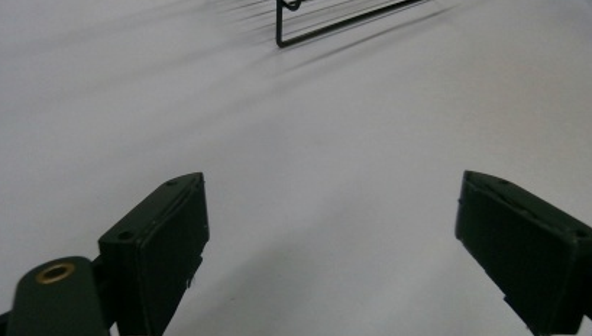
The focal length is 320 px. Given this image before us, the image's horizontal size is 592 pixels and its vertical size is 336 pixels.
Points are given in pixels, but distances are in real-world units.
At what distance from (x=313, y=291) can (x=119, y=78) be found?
0.595 feet

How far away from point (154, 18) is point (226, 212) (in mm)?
191

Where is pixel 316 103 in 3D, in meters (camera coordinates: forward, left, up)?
(0.208, -0.013, 0.042)

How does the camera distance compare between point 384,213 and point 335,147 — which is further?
point 335,147

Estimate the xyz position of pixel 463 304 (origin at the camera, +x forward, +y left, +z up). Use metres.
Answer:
(0.136, -0.074, -0.060)

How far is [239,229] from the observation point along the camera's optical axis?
0.15 meters

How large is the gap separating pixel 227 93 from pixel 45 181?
11.0cm

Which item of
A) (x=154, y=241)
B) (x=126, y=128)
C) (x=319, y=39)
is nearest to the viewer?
(x=154, y=241)

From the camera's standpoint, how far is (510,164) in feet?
0.62

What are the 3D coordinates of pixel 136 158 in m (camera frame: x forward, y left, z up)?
(0.170, 0.086, 0.005)

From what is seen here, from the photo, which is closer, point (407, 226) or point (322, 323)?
point (322, 323)

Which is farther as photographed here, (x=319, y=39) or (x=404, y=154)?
(x=319, y=39)

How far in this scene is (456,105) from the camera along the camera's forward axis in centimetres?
22.0

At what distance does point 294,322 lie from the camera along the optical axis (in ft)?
0.42

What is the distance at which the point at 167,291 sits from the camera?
0.239ft

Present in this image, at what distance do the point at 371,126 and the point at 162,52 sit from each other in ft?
0.52

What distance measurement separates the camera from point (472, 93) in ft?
0.75

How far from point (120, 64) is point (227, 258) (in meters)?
0.16

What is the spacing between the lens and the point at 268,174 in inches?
6.70

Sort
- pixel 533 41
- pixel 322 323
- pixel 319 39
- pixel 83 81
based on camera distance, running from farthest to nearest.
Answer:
pixel 533 41 → pixel 319 39 → pixel 83 81 → pixel 322 323

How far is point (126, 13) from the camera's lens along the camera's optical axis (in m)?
0.25

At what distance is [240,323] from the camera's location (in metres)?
0.12

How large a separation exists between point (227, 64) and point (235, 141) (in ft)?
0.24
